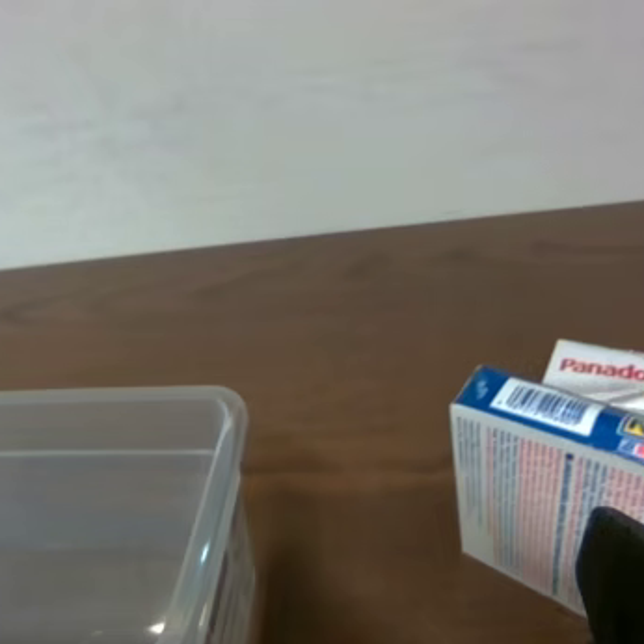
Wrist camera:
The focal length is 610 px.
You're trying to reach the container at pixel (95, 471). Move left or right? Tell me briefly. Going by the photo, left.
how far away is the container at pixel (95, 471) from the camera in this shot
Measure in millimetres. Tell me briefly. Estimated at 285 mm.
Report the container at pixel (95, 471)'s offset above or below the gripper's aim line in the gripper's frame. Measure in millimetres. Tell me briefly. Move 107 mm down.
